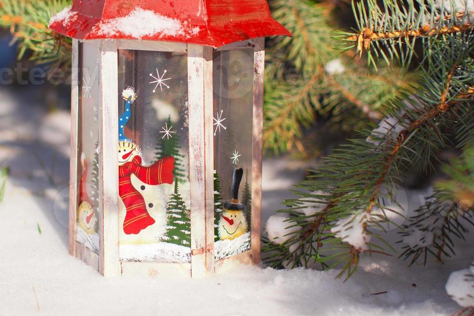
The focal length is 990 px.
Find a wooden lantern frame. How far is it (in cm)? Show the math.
Pixel: (195, 157)
Edges: (153, 276), (174, 42)
Size in the image = sqrt((174 - 153)^2 + (276 - 42)^2) = 235 px
Physical size ≈ 14.4 cm
Distance = focal length * physical size / size in the image = 990 * 14.4 / 235 = 60.7 cm
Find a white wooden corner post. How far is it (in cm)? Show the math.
Pixel: (109, 161)
Edges: (107, 40), (109, 275)
Size in the image = sqrt((109 - 107)^2 + (275 - 40)^2) = 235 px
Physical size ≈ 14.4 cm
Distance = focal length * physical size / size in the image = 990 * 14.4 / 235 = 60.7 cm
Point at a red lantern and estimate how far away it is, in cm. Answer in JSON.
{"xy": [173, 84], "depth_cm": 61.4}
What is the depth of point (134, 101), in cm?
61.4
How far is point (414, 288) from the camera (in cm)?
61.4
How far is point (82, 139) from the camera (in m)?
0.651
